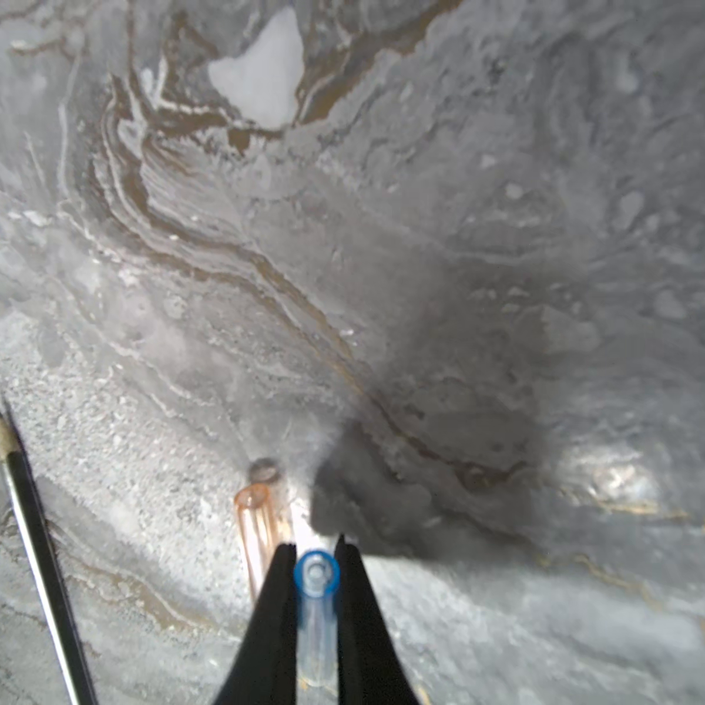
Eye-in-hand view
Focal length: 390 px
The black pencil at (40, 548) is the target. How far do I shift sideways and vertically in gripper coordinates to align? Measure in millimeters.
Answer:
103 left; 35 down
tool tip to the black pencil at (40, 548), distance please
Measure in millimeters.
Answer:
113
